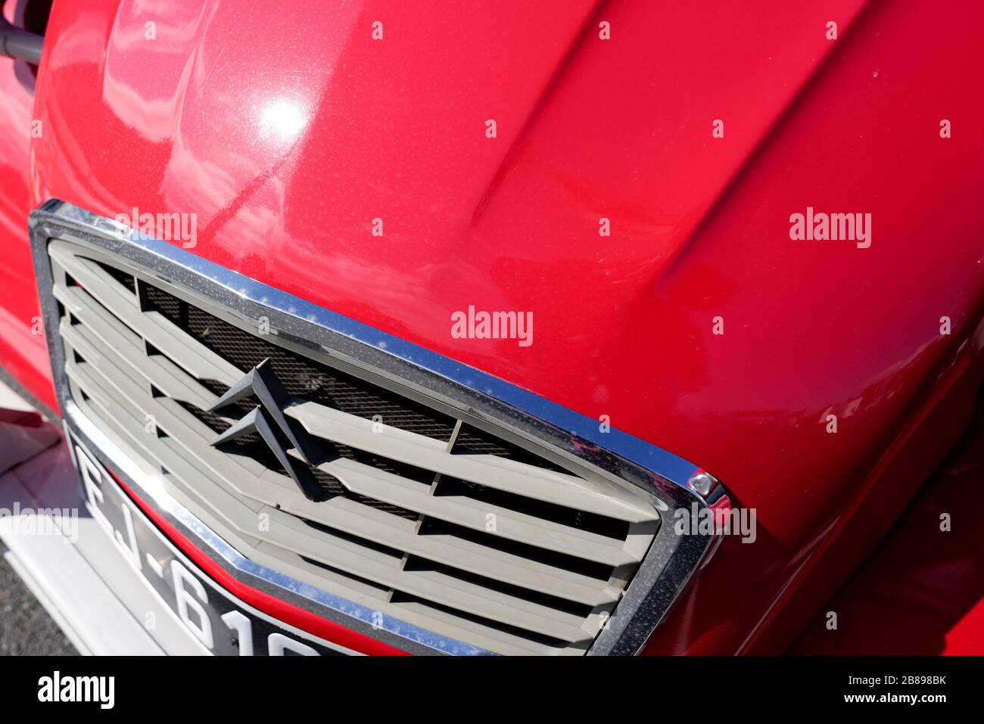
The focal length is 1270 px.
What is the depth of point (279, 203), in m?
0.76
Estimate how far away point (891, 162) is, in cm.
72.8
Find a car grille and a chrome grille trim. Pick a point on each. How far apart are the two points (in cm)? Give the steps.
Car grille: at (373, 471), depth: about 80.1 cm
Chrome grille trim: at (384, 373), depth: about 74.8 cm
Offset across the image: about 6.4 cm
Depth offset = 80.1 - 74.8 = 5.3 cm
Total distance = sqrt(offset across the image^2 + depth offset^2) = sqrt(6.4^2 + 5.3^2) = 8.3 cm
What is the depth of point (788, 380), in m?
0.72
